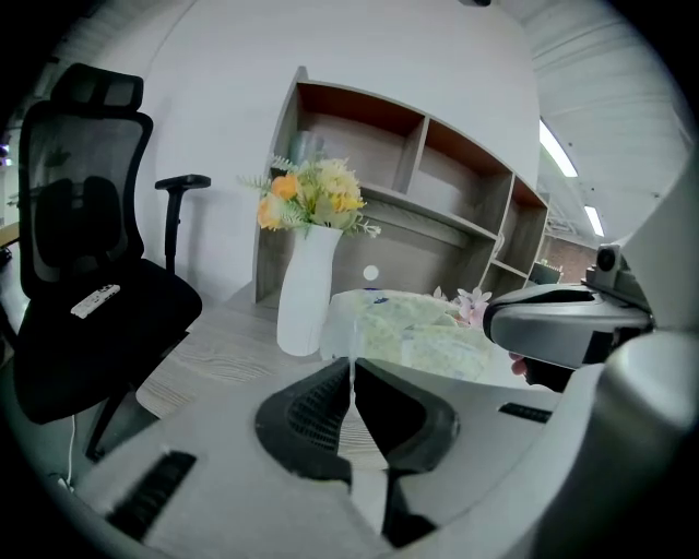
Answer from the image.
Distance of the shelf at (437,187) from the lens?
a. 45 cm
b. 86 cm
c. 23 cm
a.
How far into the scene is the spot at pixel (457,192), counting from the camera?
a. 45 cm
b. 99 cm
a.
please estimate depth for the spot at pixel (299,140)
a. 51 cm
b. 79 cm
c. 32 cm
c.
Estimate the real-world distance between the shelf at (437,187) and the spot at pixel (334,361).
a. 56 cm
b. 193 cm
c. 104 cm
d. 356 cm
a.
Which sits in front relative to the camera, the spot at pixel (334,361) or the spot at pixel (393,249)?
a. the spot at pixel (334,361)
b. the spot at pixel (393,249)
a.
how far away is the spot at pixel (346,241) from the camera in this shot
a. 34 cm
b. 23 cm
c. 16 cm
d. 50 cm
d.
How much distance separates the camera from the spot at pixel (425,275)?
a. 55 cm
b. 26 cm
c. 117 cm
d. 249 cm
a.
